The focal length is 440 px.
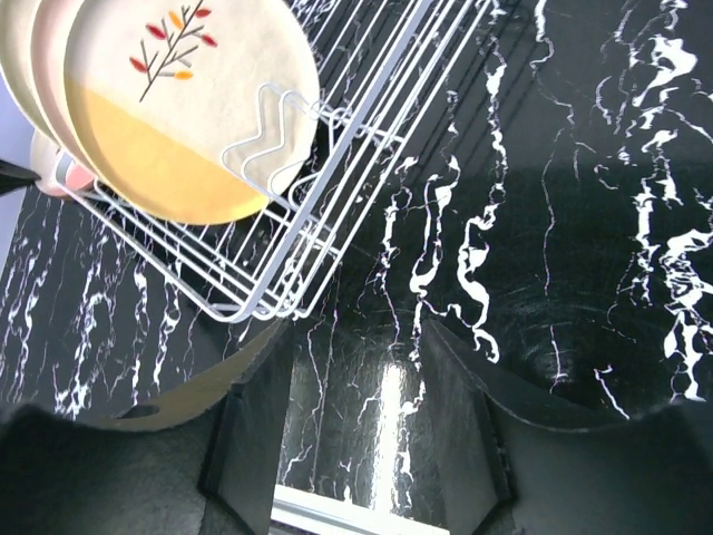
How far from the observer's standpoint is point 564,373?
0.30m

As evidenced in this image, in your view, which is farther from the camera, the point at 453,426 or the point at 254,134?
the point at 254,134

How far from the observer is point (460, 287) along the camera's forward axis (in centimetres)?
34.2

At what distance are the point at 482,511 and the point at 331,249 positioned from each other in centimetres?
33.0

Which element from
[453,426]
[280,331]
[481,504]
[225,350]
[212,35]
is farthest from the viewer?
[225,350]

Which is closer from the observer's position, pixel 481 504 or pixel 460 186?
pixel 481 504

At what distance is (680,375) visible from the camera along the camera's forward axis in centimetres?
26.8

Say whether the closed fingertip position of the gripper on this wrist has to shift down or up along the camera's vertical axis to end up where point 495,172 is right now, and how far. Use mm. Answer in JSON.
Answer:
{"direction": "up", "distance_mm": 100}

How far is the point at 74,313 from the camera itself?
0.55 meters

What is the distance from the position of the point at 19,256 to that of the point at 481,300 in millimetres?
679

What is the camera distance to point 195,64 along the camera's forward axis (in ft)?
1.12

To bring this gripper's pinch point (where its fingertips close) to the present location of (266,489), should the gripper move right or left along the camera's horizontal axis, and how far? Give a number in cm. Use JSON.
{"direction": "left", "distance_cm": 2.1}

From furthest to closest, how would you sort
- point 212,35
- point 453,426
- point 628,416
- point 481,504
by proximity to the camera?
point 212,35 > point 628,416 > point 453,426 > point 481,504

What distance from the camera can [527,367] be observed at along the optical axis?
308mm

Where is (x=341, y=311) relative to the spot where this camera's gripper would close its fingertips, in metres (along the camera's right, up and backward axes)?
(-0.015, -0.015, -0.235)

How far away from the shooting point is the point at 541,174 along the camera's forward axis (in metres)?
0.34

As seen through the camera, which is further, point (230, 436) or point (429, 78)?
point (429, 78)

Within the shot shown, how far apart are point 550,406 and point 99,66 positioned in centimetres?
35.8

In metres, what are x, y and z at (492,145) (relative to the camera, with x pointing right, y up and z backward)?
(0.109, 0.104, -0.358)

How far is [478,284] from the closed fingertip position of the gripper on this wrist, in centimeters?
20.9

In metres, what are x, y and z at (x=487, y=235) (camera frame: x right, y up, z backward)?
(0.099, 0.029, -0.342)

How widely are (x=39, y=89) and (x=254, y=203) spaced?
0.601ft

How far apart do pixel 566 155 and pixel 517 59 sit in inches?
3.97

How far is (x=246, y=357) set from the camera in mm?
106

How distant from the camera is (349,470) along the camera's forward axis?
34.7 cm

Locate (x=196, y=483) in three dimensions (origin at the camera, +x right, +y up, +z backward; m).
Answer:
(-0.023, -0.030, -0.062)

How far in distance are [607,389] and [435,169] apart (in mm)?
213
